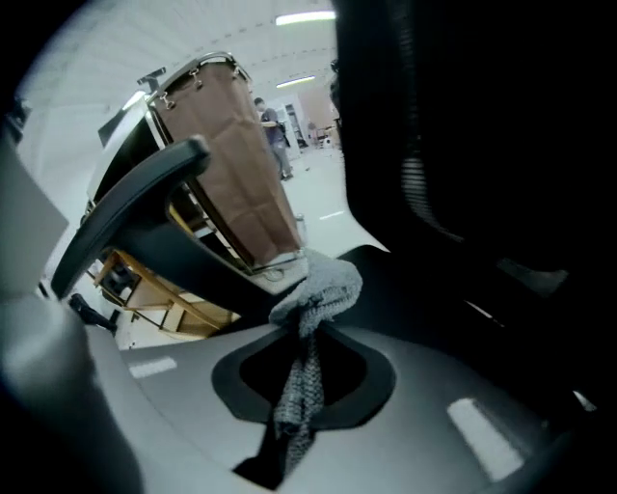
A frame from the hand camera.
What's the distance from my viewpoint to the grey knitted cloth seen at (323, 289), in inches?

3.8

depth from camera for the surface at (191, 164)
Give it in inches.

3.0

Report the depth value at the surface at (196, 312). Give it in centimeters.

41.1

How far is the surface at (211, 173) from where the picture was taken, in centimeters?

44.3

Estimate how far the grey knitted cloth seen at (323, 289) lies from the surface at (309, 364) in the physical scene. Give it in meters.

0.055

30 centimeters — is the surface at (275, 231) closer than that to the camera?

nope

